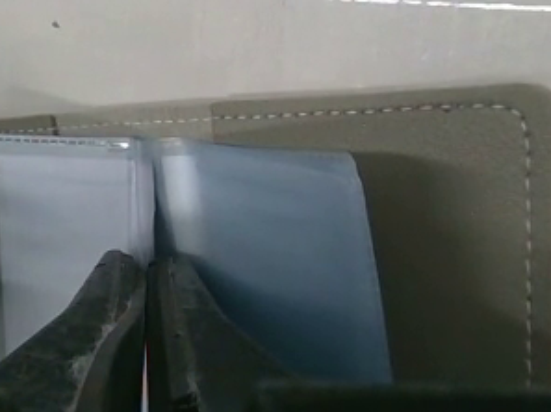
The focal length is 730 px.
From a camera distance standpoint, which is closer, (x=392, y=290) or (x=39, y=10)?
(x=392, y=290)

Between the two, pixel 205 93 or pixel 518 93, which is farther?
pixel 205 93

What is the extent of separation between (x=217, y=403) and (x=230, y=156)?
0.068 meters

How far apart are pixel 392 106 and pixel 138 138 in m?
0.055

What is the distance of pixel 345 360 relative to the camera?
0.429 feet

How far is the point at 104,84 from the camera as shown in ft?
0.505

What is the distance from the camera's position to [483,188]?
116 millimetres

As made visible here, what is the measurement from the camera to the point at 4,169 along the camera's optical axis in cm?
15.5

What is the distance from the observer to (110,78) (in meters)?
0.153

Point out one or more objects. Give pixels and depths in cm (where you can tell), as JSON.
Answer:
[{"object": "card holder", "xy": [462, 227], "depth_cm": 11.9}, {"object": "clear sleeves", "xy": [268, 245]}]

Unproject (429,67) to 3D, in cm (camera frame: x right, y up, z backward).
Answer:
(2.3, 2.2, -11.7)

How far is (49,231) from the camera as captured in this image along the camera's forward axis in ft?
0.504

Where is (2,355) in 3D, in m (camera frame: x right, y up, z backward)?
(-0.065, -0.036, -0.166)

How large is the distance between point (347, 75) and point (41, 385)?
2.88 inches

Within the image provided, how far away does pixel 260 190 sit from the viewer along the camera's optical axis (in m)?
0.133

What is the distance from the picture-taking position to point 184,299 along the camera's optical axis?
112 mm

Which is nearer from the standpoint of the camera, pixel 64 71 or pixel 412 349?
pixel 412 349

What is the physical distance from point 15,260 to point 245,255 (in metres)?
0.057
